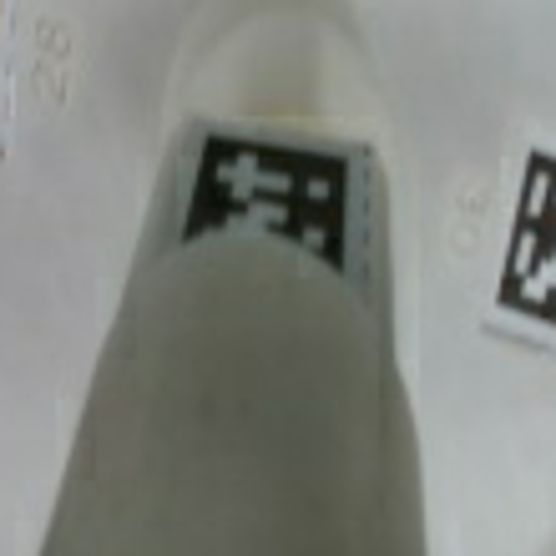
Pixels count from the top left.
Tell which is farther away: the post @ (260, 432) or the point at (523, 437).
The point at (523, 437)

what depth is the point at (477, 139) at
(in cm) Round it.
16 centimeters

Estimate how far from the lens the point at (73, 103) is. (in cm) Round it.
15 centimeters

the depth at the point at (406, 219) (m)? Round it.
0.17 meters

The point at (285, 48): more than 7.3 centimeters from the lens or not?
Yes

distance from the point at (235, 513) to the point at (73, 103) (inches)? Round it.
3 inches

